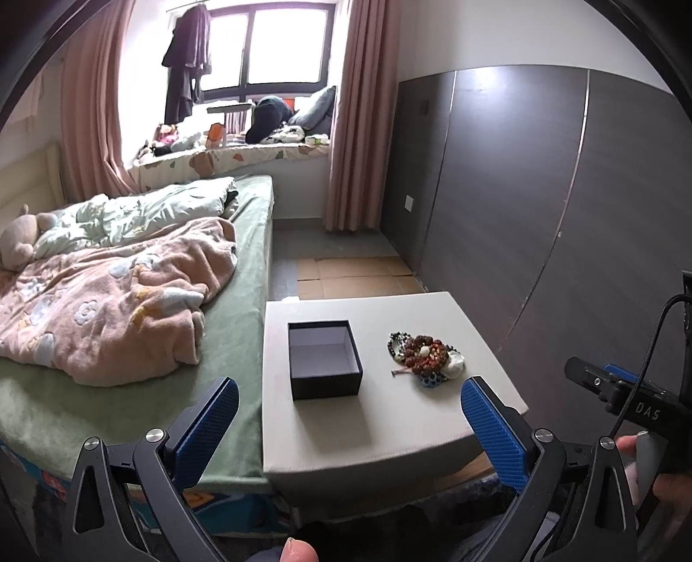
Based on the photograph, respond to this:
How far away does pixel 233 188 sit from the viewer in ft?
3.65

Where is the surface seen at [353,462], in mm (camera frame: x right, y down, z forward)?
(7, 213, 305)

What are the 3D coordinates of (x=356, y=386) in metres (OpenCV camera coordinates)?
(0.013, 0.127, 0.382)

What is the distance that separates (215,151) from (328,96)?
928 millimetres

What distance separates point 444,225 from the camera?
1.18m

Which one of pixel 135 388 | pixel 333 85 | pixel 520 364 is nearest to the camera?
pixel 135 388

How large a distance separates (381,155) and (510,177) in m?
1.08

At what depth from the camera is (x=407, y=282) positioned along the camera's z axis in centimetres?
148.1

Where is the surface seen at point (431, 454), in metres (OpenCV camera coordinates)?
(0.129, 0.239, 0.349)

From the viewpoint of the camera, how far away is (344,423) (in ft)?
1.17

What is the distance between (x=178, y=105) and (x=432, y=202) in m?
2.03

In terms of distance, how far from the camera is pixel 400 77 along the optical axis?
131.3cm

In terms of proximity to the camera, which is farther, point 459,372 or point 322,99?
point 322,99

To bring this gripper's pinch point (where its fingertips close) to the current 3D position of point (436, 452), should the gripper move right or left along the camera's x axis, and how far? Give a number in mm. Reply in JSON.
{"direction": "right", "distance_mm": 138}

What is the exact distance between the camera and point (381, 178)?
1.71 m

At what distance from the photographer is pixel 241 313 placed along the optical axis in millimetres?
524

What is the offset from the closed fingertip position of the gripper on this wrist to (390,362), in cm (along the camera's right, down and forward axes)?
(7.5, 7.5, 32.7)

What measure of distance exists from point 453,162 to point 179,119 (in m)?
2.10

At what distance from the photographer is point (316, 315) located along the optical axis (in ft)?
1.77

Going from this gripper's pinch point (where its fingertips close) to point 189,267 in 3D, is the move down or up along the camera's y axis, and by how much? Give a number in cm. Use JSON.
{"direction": "up", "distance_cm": 11.1}

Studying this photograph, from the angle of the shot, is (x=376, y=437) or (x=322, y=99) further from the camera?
(x=322, y=99)

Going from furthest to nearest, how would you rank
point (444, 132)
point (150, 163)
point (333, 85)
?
point (333, 85), point (150, 163), point (444, 132)

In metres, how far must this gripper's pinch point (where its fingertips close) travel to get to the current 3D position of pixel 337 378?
0.24

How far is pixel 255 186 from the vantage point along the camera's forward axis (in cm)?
132.2

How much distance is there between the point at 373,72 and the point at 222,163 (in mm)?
1154

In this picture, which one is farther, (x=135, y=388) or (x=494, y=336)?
(x=494, y=336)

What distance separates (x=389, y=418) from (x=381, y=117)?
1727 mm
